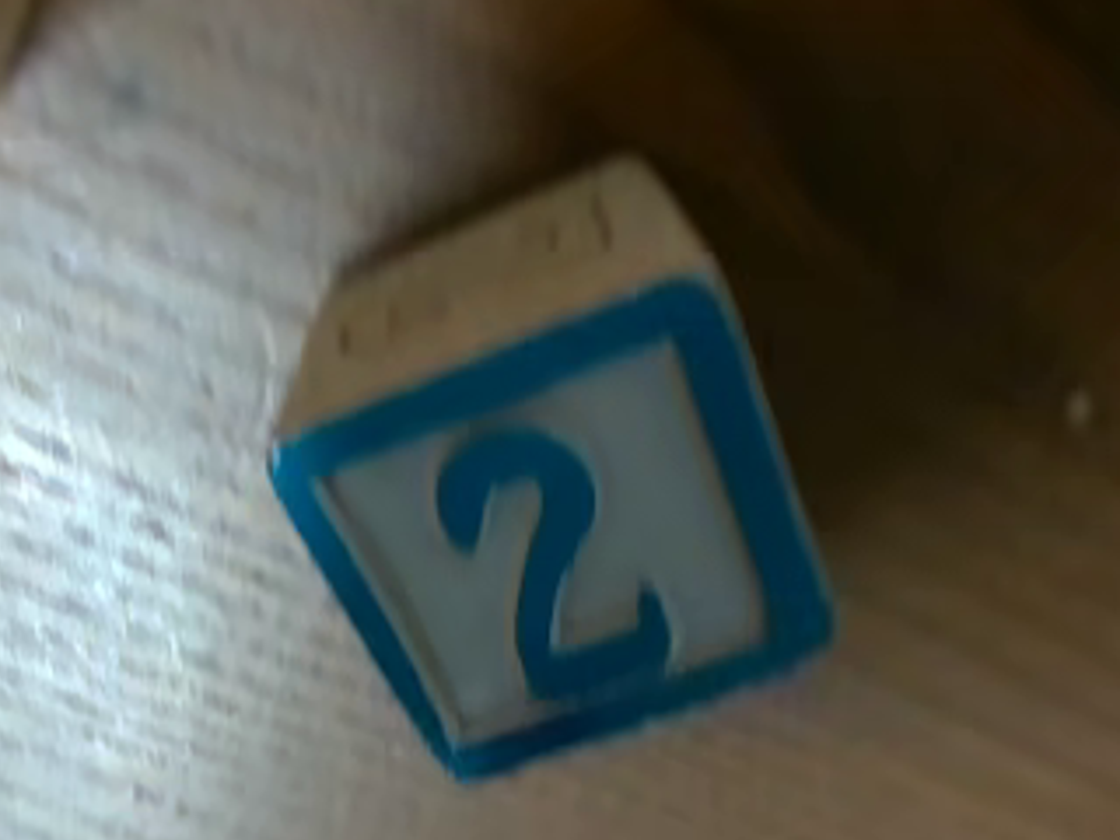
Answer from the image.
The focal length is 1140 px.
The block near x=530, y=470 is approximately 2.9 centimetres in width.
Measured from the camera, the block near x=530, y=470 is 6.9 centimetres away.
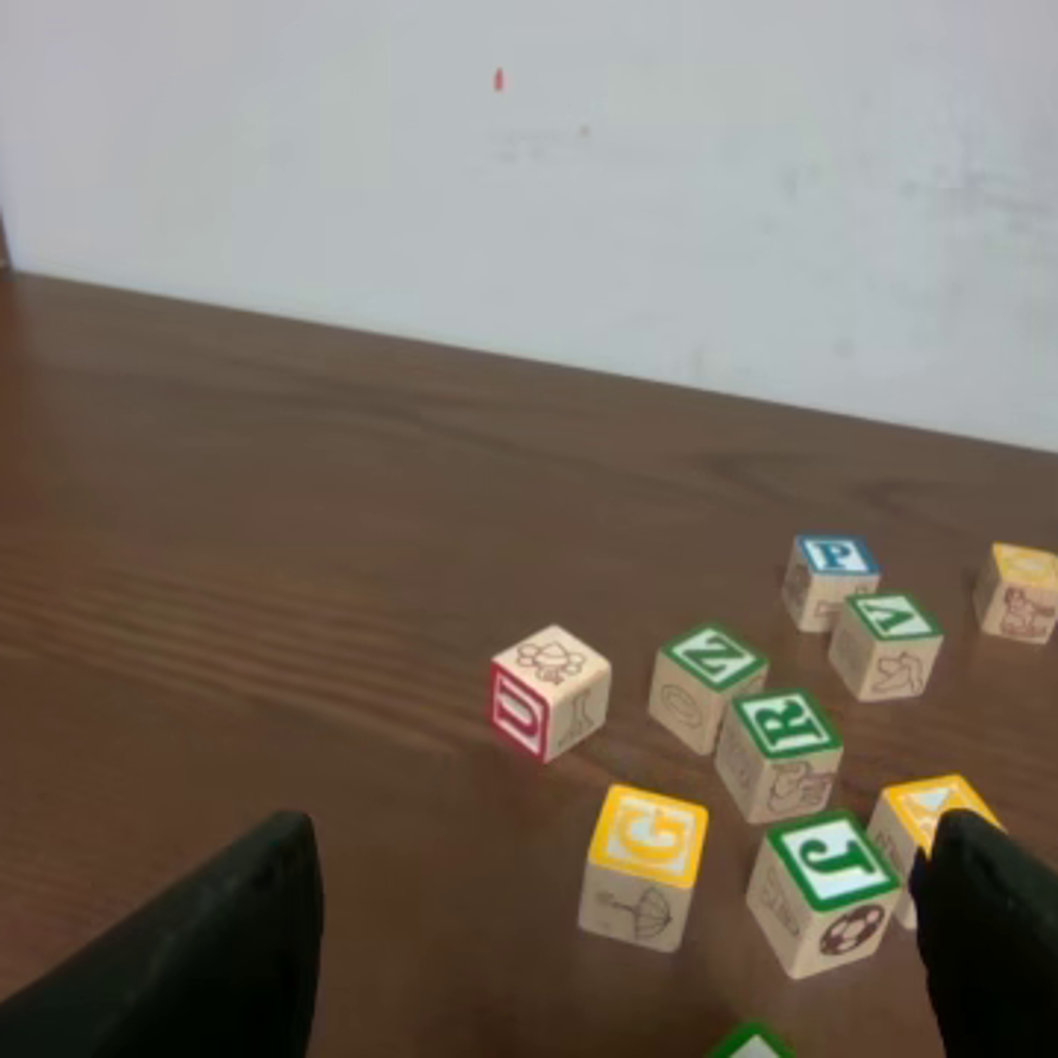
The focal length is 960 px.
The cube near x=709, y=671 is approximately 2.9 centimetres in width.
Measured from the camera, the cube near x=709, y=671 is 33.1 centimetres away.
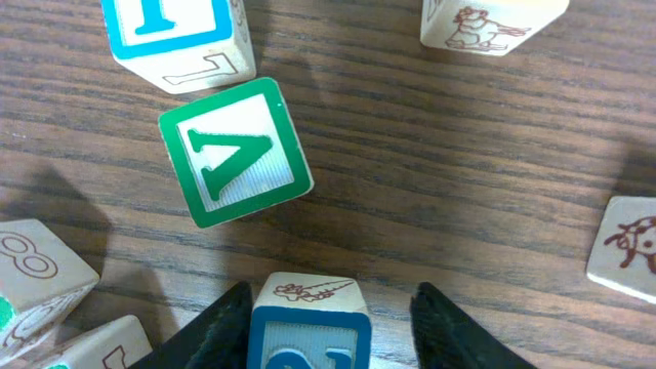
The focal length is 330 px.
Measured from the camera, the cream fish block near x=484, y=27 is 9.3 centimetres away.
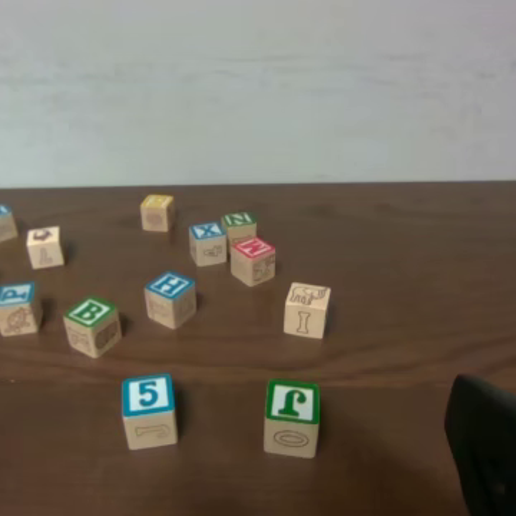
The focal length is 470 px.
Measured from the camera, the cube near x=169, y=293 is 36.3 centimetres away.
